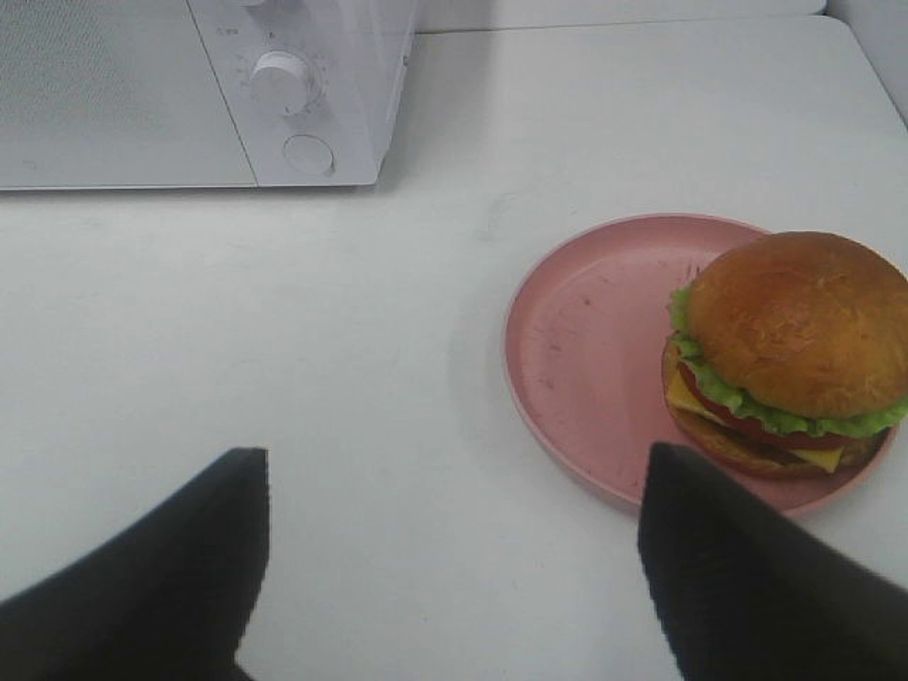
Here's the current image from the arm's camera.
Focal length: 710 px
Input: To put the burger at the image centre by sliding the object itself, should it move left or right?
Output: Left.
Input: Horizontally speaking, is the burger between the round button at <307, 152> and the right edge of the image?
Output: Yes.
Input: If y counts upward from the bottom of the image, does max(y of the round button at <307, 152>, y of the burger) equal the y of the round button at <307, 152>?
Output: Yes.
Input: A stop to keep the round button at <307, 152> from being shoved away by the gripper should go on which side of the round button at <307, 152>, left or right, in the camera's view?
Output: Left.
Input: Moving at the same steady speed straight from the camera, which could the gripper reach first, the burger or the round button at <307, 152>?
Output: The burger.
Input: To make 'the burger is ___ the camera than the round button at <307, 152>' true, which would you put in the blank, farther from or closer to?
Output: Closer to.
